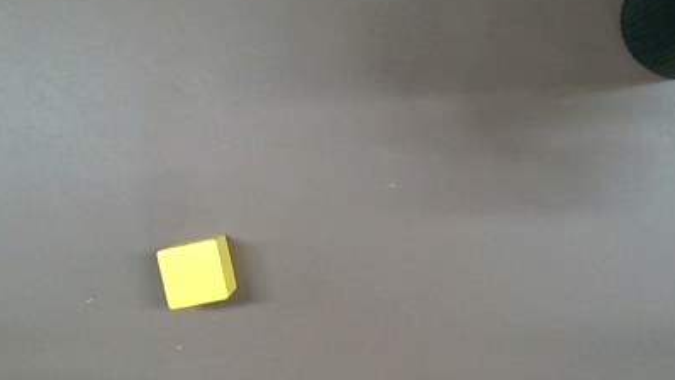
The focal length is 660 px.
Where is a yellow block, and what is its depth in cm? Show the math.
Position in the image: (197, 268)
Edge pixels: (163, 279), (231, 266)
Span in pixels = √((231 − 163)² + (279 − 266)²) = 69 px
True span ≈ 5.6 cm
Distance from the camera = focal length × true span / span in pixels = 660 × 5.6 / 69 = 53.6 cm
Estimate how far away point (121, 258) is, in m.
0.578
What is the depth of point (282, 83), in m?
0.561
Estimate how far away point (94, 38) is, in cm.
56.9
